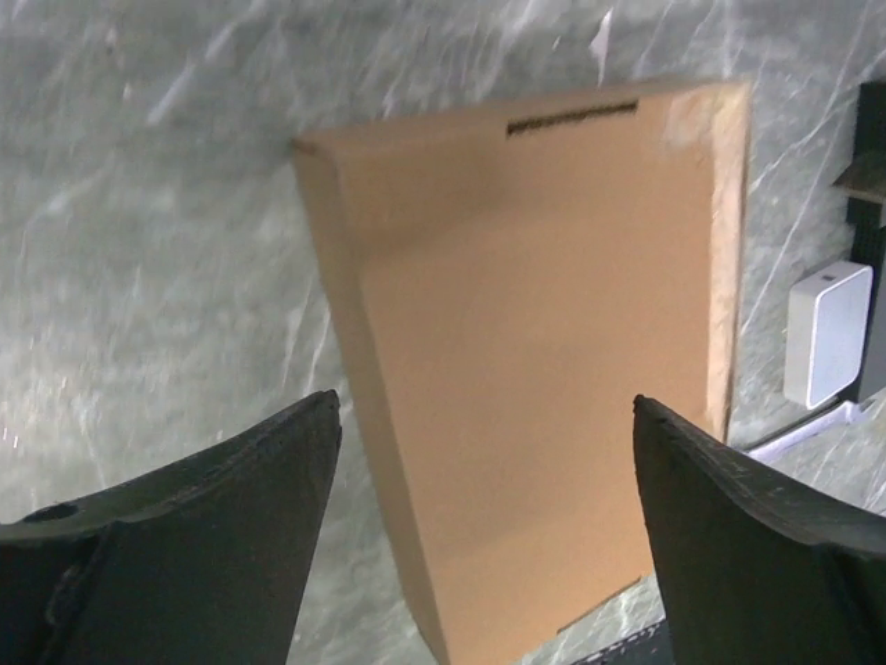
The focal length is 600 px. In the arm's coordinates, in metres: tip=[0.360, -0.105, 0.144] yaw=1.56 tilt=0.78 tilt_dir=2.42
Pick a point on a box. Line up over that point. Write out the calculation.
Box: at (525, 222)
Spot straight below the gripper: (381, 332)
Gap right in the picture ≈ 0.056 m
Gap up in the picture ≈ 0.034 m
Picture right, in the arm's axes = (cos(yaw), sin(yaw)) = (cos(1.56), sin(1.56)) = (0.011, 1.000)
Picture up, in the arm's axes = (-sin(yaw), cos(yaw)) = (-1.000, 0.011)
Move = gap right × picture right + gap up × picture up = 0.056 × (0.011, 1.000) + 0.034 × (-1.000, 0.011) = (-0.033, 0.056) m
Target = tip + move = (0.360, -0.105) + (-0.033, 0.056) = (0.327, -0.049) m
Distance to move = √((-0.033)² + 0.056²) = 0.065 m
Lined up before moving (within 0.02 m)? 0.065 ≥ 0.02, so no
